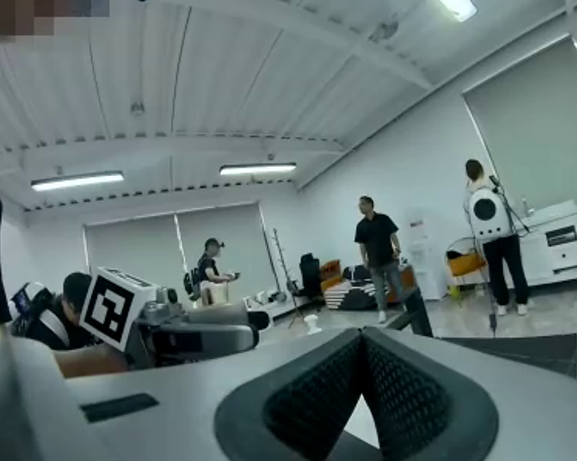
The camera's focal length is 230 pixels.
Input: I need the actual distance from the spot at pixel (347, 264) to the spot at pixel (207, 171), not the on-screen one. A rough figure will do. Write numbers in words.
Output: three hundred twenty-two centimetres
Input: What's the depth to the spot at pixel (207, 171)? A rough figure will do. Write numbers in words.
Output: four hundred nineteen centimetres
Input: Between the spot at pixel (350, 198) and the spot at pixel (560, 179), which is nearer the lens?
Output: the spot at pixel (560, 179)
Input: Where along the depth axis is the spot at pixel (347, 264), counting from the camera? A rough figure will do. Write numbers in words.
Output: four hundred seventy-two centimetres
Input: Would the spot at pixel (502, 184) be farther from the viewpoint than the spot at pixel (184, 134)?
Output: no
